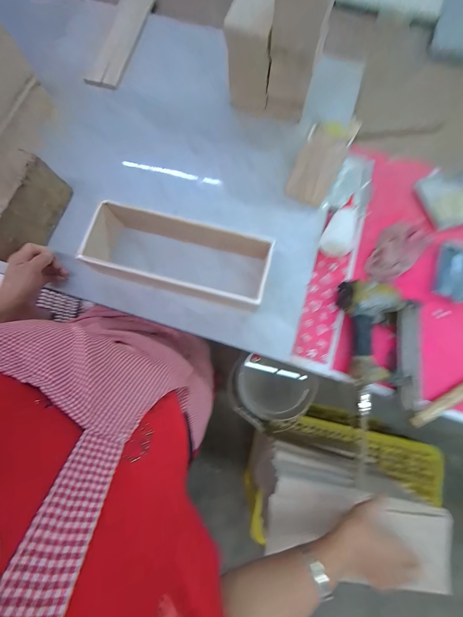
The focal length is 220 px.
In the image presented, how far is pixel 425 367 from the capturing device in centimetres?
45.8

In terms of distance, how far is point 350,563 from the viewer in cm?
34.1

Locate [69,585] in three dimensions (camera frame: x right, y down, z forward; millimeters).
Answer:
(-85, 145, 117)

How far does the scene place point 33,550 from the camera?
120mm

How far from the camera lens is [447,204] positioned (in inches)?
20.33

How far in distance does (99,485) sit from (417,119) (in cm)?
96.5

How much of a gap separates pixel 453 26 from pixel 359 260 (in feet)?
2.388

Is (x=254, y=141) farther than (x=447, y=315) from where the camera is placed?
Yes

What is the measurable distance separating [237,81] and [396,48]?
46.9cm

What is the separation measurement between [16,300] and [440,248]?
0.848 metres

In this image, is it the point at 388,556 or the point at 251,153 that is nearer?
the point at 388,556

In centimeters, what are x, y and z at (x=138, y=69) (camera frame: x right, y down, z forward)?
(-23.8, -61.4, 57.1)

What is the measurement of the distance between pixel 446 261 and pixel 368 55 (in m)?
0.578

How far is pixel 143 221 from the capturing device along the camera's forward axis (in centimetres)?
45.1

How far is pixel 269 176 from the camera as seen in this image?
26.79 inches

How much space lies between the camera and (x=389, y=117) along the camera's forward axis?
1.896 ft

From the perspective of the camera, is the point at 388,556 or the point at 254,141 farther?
the point at 254,141

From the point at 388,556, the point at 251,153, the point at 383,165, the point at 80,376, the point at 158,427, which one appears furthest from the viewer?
the point at 251,153

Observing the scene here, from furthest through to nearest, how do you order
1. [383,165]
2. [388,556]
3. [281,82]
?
[383,165] → [281,82] → [388,556]

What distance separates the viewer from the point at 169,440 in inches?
9.58

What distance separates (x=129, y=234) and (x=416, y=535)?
0.821 m

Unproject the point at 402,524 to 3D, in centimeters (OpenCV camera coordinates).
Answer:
(32.4, 41.0, 42.2)

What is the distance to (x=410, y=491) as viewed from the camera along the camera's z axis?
1.718 feet
